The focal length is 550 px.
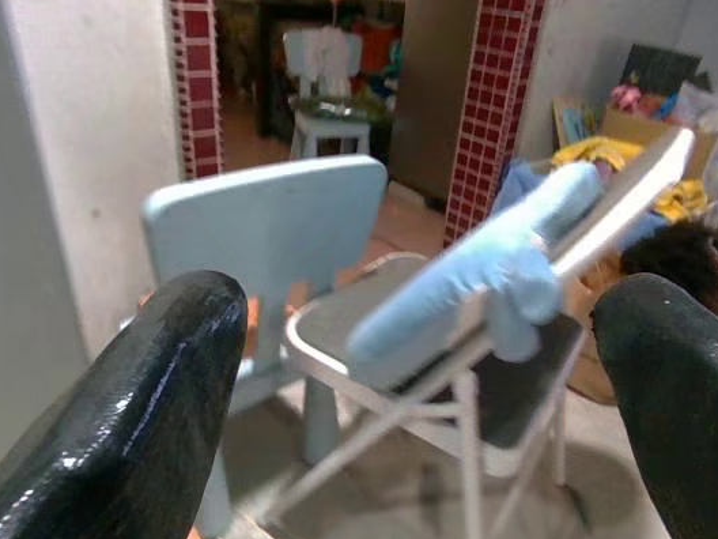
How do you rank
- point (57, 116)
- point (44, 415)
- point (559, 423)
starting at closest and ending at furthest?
point (44, 415) → point (57, 116) → point (559, 423)

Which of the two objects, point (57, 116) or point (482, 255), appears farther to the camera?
point (57, 116)

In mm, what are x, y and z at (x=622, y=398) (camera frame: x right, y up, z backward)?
(45, -22, -93)

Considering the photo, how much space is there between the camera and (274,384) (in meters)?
0.922

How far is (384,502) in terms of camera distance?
101.9 centimetres

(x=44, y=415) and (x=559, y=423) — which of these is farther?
(x=559, y=423)

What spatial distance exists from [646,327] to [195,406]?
0.067m

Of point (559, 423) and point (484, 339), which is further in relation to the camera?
point (559, 423)

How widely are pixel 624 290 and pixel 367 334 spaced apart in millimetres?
565

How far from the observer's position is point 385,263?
0.995m

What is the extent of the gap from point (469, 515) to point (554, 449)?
43.1 cm

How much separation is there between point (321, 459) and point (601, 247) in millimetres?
749

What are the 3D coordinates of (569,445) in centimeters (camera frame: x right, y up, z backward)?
(45.2, -37.9, -116.0)

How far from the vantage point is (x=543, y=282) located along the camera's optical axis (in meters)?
0.515

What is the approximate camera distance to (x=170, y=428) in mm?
68

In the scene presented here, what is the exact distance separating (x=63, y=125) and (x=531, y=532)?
1033 mm

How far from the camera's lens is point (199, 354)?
0.076 metres

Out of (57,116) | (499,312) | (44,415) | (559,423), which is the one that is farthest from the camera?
(559,423)

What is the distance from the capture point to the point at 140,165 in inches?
37.15

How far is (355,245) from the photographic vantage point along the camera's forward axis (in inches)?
35.44

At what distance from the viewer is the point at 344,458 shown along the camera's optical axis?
2.538 feet

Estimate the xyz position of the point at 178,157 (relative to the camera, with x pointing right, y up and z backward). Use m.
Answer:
(-0.316, 0.197, -0.979)
